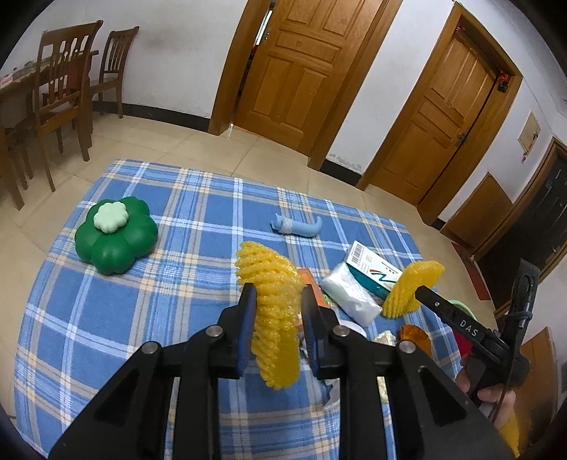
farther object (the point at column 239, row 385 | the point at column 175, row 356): the point at column 239, row 385
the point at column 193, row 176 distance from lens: 292 millimetres
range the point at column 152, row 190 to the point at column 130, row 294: 149 millimetres
